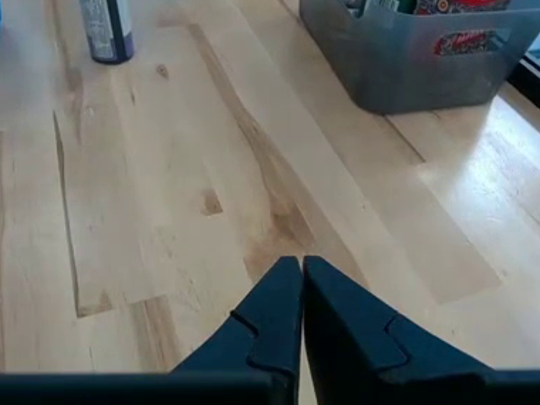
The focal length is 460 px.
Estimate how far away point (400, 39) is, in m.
0.30
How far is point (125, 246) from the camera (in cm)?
25.4
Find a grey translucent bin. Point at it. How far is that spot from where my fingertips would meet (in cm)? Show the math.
Where the fingertips would meet: at (311, 280), depth ~ 10.9 cm
Grey translucent bin: at (400, 78), depth ~ 32.3 cm
Forward = object depth - fingertip depth = 32.3 - 10.9 = 21.4 cm
Right of the fingertips ~ 8.3 cm
Down from the fingertips ~ -10.4 cm
Total distance = sqrt(forward**2 + right**2 + down**2) = sqrt(21.4**2 + 8.3**2 + (-10.4)**2) = 25.2 cm
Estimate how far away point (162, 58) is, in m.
0.38
